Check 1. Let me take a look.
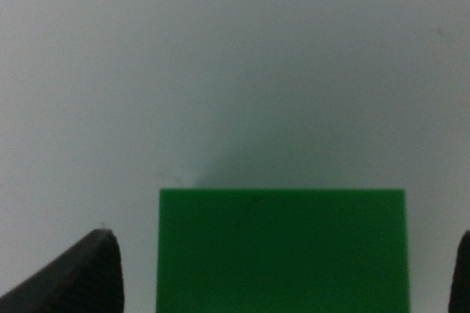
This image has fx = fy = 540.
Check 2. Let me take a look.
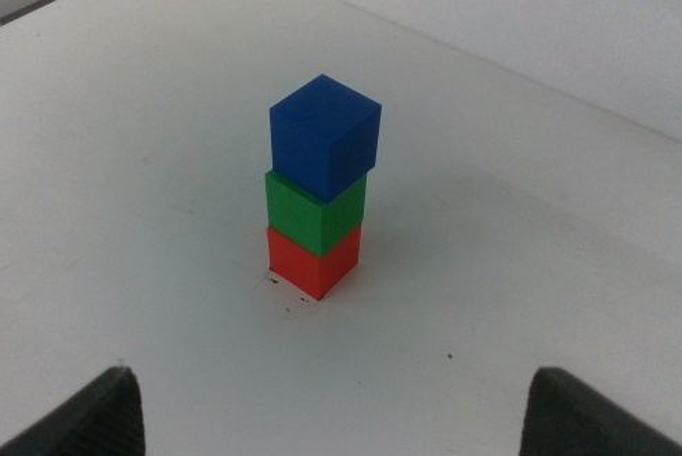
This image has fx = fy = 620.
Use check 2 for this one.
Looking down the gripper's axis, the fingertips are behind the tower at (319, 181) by 275mm.
